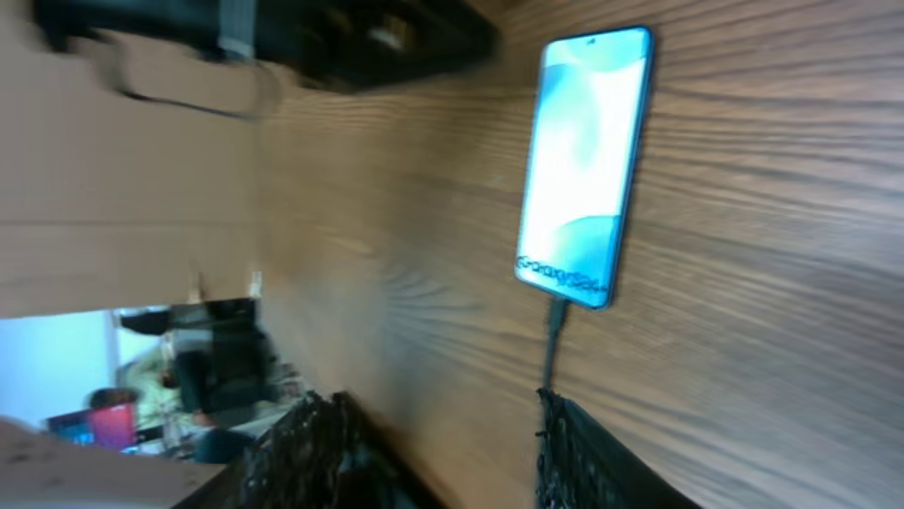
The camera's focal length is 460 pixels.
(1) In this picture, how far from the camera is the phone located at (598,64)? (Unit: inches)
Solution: Looks like 10.2 inches.
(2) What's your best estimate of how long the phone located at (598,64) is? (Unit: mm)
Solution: It measures roughly 156 millimetres.
